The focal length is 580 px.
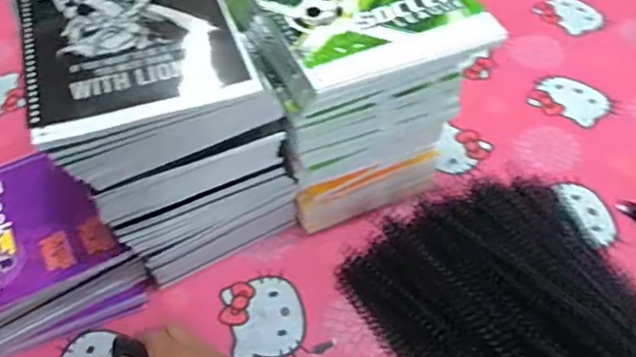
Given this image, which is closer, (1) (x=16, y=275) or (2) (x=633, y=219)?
(1) (x=16, y=275)

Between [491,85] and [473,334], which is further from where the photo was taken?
[491,85]

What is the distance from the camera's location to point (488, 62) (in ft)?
2.38

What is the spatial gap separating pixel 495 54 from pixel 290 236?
0.36 meters

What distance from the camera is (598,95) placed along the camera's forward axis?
0.69 m

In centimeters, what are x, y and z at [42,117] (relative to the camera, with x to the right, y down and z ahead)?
(-17.3, -3.9, 34.6)

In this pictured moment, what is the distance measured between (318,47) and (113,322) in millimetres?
307

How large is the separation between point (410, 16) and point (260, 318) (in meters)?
0.28

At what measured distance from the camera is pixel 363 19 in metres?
0.42

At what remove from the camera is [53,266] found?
0.45 m

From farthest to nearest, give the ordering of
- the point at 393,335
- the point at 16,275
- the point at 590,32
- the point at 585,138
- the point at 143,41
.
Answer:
the point at 590,32 → the point at 585,138 → the point at 393,335 → the point at 16,275 → the point at 143,41

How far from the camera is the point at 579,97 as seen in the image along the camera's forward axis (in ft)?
2.26

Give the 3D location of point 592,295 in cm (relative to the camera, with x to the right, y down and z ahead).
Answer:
(20.7, 8.9, 45.9)

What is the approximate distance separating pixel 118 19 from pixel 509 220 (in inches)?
14.27

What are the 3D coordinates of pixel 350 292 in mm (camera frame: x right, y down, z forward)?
(27, 103, 525)

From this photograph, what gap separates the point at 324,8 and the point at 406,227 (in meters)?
0.20

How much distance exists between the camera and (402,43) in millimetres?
406

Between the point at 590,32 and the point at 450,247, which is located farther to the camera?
the point at 590,32

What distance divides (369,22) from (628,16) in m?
0.53

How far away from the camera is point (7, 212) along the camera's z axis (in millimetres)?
484

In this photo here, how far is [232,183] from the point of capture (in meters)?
0.47

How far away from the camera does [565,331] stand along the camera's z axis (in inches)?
16.90

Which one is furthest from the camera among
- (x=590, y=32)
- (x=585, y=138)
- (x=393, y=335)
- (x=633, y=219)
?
(x=590, y=32)
